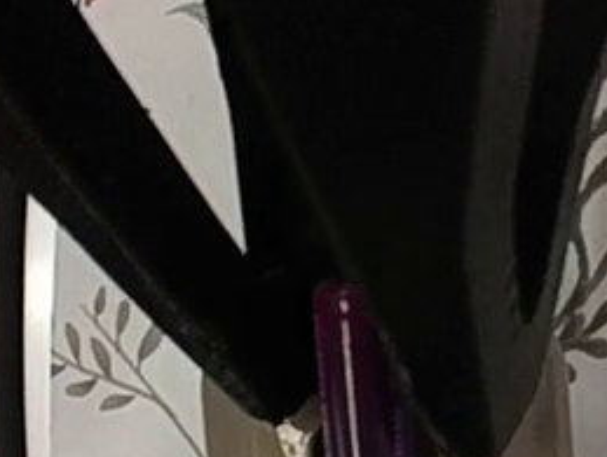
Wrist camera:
Which is nearer to the camera, would you say: the spot at (48, 146) or the spot at (371, 446)? Reply in plain English.
Answer:
I'd say the spot at (48, 146).
Compute the norm of the vector from the spot at (48, 146) to the spot at (408, 355). In mm, please. Roughly is fine. Reply in plain English.
Answer:
Just about 33 mm.
I'd like to know the distance between the spot at (406, 369) and the spot at (371, 446). In mm, please. Roughly is fine. Reply in plain English.
Answer:
That's roughly 18 mm.
Looking at this photo, what's the depth of the spot at (408, 355) in mm? Roughly is fine. Reply in plain English.
Answer:
Its depth is about 65 mm.
Depth estimate for the spot at (406, 369), please. In mm, please. Roughly is fine. Reply in plain English.
Answer:
Its depth is about 67 mm.
What distance is there between the spot at (179, 202) and the spot at (191, 387) in mm? Roughly is fine. Reply in plain English.
Answer:
Somewhere around 61 mm.
Report the depth value at the spot at (340, 371). In mm, please. Roughly is fine. Reply in plain English.
Answer:
That's 81 mm.
In this image, which is closer: the spot at (191, 387) or the spot at (179, 202)? Reply in plain English.
Answer:
Looks like the spot at (179, 202).
